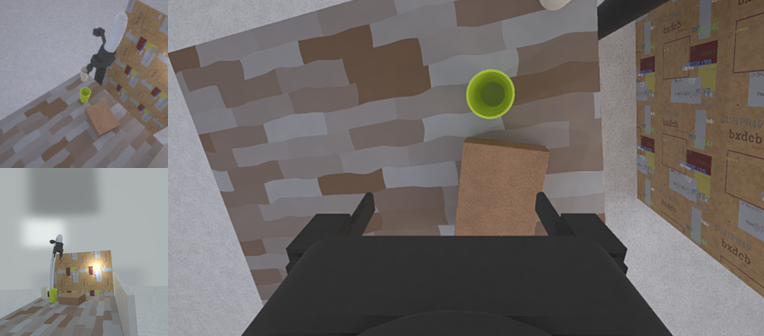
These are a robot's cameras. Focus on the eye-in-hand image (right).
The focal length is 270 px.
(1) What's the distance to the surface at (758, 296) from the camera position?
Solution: ~124.0 cm.
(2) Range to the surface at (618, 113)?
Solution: ~111.9 cm.
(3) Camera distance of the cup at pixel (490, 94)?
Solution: ~47.4 cm.
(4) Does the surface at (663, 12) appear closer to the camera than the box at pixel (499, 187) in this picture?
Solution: No.
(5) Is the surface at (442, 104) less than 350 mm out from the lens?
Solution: No.
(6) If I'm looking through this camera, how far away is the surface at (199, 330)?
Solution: ~184.3 cm.
